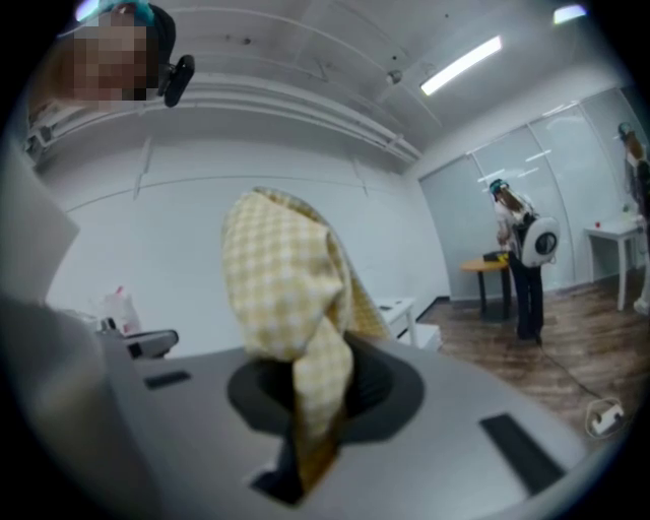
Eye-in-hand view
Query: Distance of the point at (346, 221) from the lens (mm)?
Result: Looks like 1719mm.
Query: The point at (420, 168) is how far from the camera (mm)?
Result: Estimated at 2423mm.
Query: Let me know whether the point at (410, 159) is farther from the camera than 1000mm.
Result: Yep.
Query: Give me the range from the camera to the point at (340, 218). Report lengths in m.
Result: Roughly 1.685m.
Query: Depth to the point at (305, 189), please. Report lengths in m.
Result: Looks like 1.525m.
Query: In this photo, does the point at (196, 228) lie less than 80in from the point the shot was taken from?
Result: Yep.
